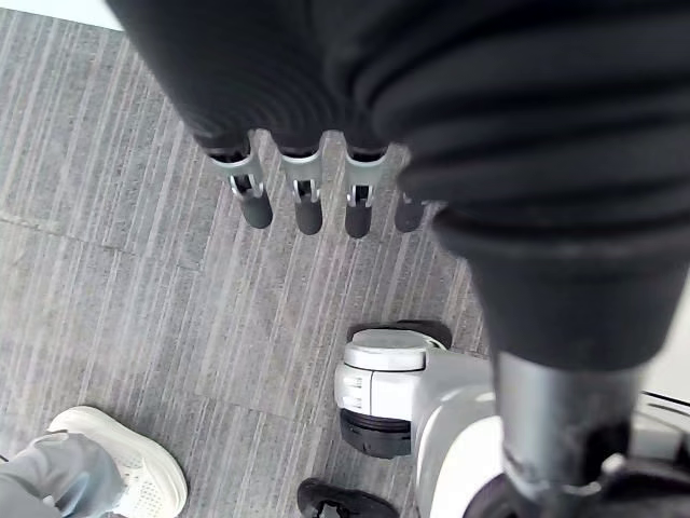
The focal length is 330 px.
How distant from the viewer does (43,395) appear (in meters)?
0.538

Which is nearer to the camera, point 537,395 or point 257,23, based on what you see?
point 257,23

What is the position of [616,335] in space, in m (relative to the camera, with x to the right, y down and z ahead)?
(0.060, 0.015, 0.075)

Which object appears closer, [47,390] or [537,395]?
[537,395]

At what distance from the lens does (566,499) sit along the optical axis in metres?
0.097

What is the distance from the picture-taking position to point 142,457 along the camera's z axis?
51.7 cm

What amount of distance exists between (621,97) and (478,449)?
15.4cm

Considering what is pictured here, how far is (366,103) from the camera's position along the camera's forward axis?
69 millimetres

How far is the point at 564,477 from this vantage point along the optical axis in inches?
3.74

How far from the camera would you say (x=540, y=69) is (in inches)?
2.20

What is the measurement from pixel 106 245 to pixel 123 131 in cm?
19.4

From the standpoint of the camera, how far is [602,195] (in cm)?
6.2

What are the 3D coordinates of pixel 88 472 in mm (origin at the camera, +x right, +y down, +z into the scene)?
(-389, 295, 470)

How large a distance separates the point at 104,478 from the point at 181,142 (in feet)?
1.765

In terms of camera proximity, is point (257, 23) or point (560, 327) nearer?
point (257, 23)

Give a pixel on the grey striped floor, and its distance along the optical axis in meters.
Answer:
(129, 269), 0.543 meters

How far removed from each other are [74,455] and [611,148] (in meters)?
0.681

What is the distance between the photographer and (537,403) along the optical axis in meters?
0.090
